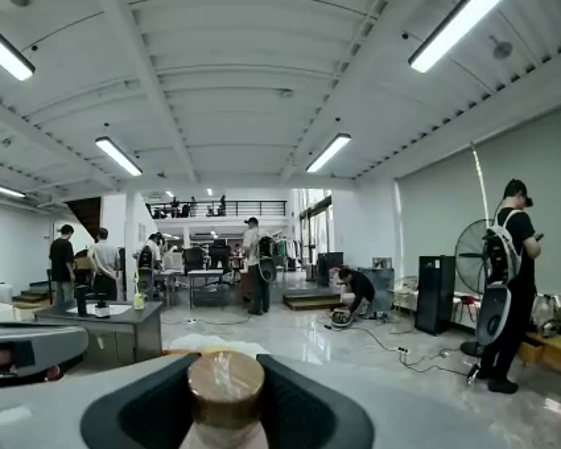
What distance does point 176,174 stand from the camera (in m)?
3.859

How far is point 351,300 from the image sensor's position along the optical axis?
3.272 meters

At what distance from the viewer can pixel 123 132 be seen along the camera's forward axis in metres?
2.117

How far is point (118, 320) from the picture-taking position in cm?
75.2

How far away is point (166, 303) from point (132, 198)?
243.5cm

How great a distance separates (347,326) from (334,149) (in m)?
2.512

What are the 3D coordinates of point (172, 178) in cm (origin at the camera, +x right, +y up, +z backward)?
(-225.5, 104.9, -385.4)

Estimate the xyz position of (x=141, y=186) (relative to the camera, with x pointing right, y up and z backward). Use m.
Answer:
(-2.929, 0.924, -3.661)

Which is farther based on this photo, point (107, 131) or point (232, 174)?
point (232, 174)

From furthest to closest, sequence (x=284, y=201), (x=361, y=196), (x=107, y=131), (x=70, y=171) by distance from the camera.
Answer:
(x=284, y=201), (x=361, y=196), (x=70, y=171), (x=107, y=131)

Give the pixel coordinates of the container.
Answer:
[225, 412]

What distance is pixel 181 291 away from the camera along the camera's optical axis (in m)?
3.889

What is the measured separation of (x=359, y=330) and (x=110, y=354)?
299.3cm

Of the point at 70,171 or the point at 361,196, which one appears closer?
the point at 70,171

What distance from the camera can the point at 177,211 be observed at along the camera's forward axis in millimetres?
5139

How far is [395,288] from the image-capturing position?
3598 mm

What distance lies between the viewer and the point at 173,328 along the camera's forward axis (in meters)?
2.359

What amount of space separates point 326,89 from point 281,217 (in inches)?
160.50
